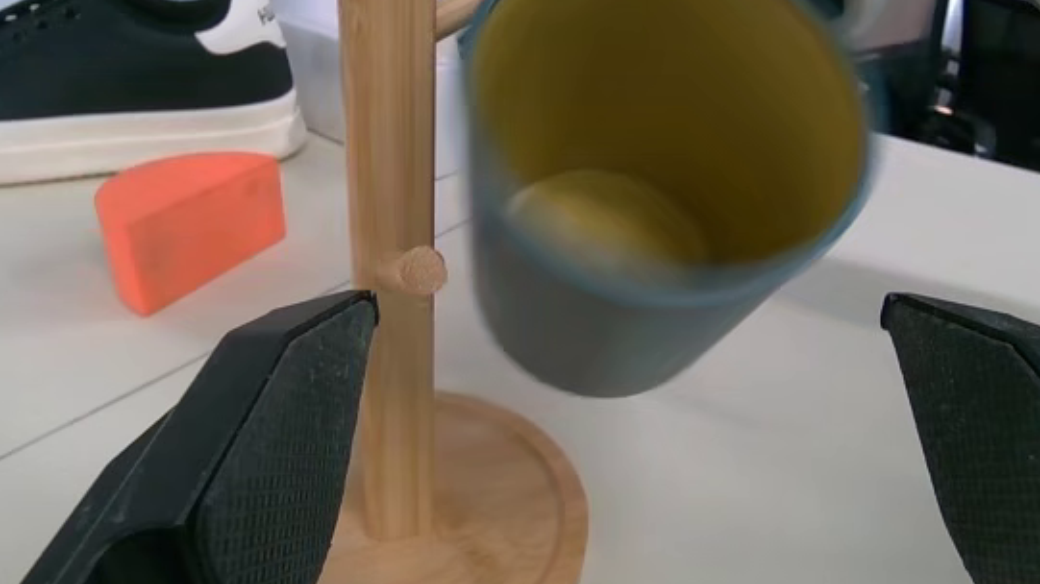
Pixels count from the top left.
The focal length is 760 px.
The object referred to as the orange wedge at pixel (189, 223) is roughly 9 centimetres long.
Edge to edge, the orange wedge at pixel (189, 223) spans 6 centimetres.
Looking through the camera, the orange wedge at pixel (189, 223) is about 36 centimetres away.
